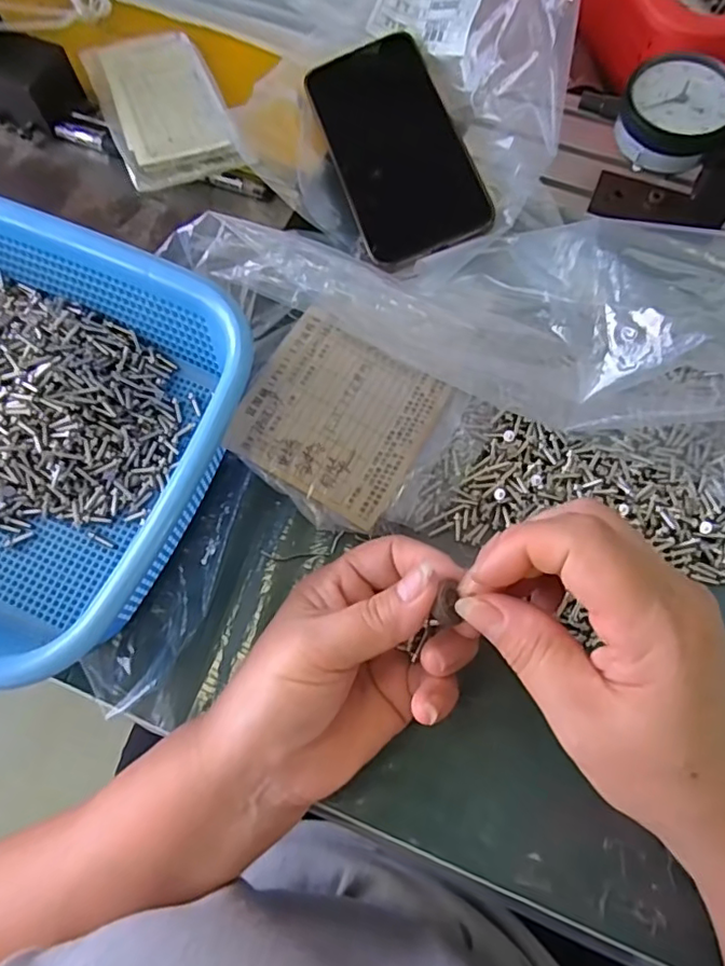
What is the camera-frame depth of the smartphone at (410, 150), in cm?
38.0
